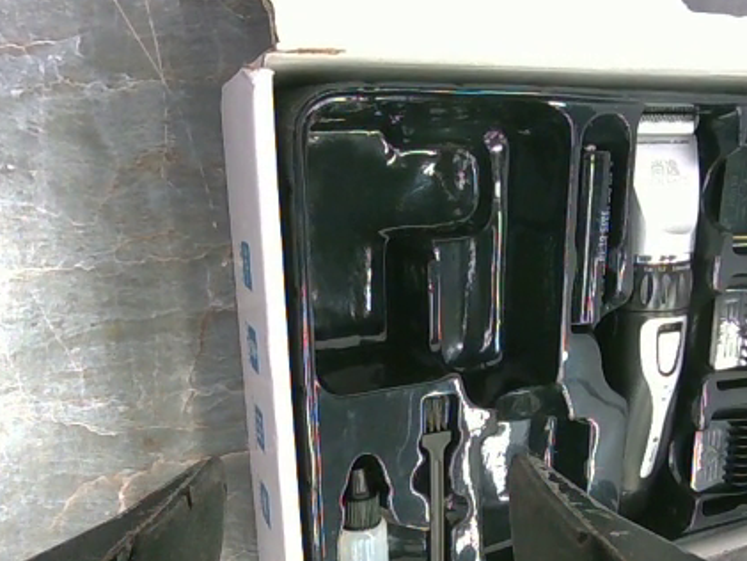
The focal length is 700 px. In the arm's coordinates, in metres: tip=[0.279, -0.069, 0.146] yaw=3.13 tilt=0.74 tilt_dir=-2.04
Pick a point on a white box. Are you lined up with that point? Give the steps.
White box: at (453, 18)
Where the gripper would land, going straight down: (278, 391)
Error right in the image ≈ 0.057 m
Error up in the image ≈ 0.112 m
Image right, in the arm's axes = (cos(yaw), sin(yaw)) = (cos(3.13), sin(3.13)) = (-1.000, 0.012)
Image up, in the arm's axes = (-sin(yaw), cos(yaw)) = (-0.012, -1.000)
Move = error right × image right + error up × image up = 0.057 × (-1.000, 0.012) + 0.112 × (-0.012, -1.000) = (-0.058, -0.111) m
New position = tip + move = (0.279, -0.069) + (-0.058, -0.111) = (0.221, -0.180) m
Length of the move = √((-0.058)² + (-0.111)²) = 0.125 m
Lined up (within 0.02 m)? 0.125 ≥ 0.02, so no
